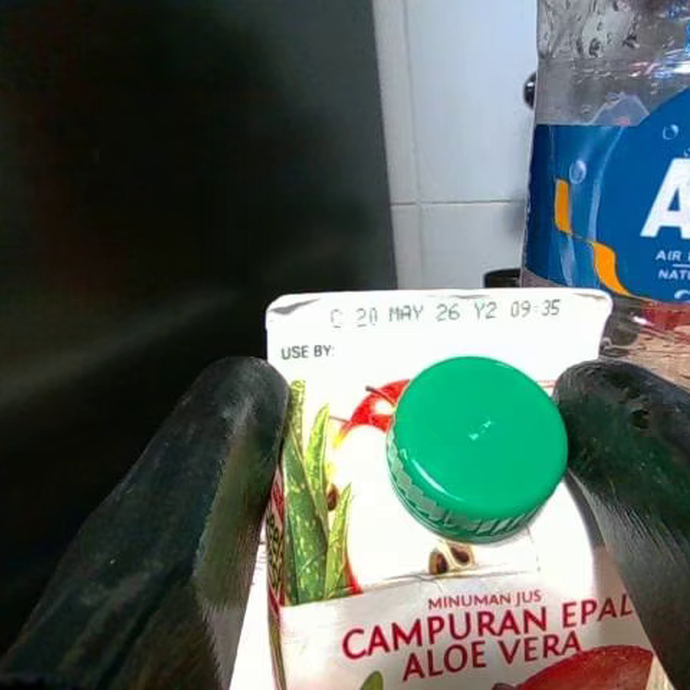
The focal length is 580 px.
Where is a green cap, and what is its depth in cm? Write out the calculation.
Position in the image: (476, 447)
Endpoints: (418, 521), (527, 376)
Size in the image = sqrt((527 - 418)^2 + (521 - 376)^2) = 181 px
Real size ≈ 3.0 cm
Depth = focal length * real size / size in the image = 580 * 3.0 / 181 = 9.6 cm
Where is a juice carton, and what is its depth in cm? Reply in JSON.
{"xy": [447, 577], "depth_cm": 9.1}
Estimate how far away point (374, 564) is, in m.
0.091
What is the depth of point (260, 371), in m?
0.096
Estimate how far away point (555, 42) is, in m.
0.127
